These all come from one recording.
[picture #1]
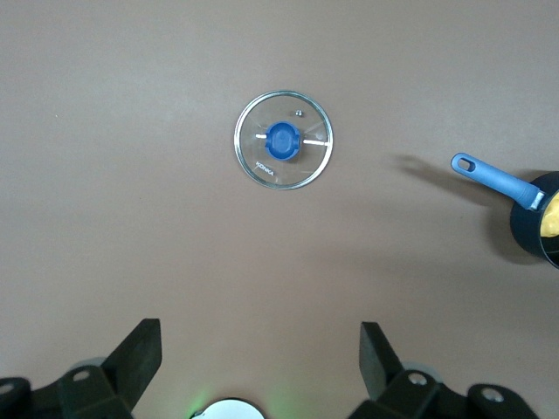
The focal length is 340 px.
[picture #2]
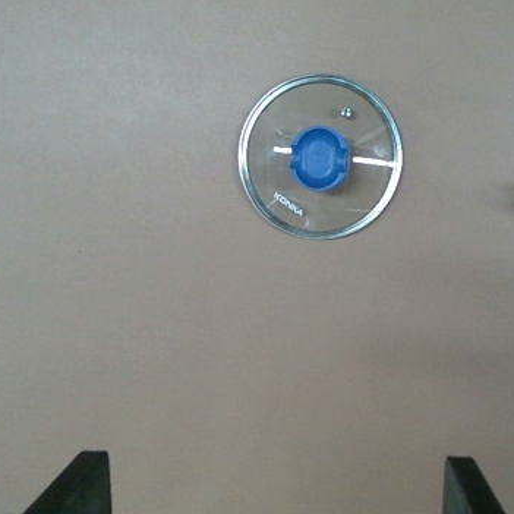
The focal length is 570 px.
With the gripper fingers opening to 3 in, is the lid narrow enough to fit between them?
no
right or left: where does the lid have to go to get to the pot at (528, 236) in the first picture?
right
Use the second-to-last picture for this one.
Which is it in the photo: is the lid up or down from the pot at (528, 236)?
up
